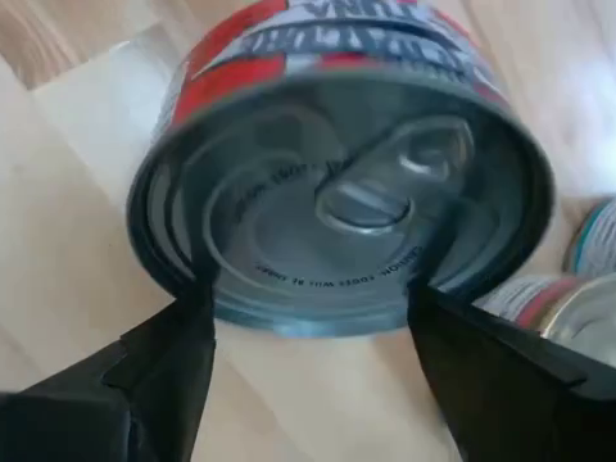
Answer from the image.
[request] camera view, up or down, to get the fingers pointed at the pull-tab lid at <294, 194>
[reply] up
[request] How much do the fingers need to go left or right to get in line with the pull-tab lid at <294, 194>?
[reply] left: 0.7cm
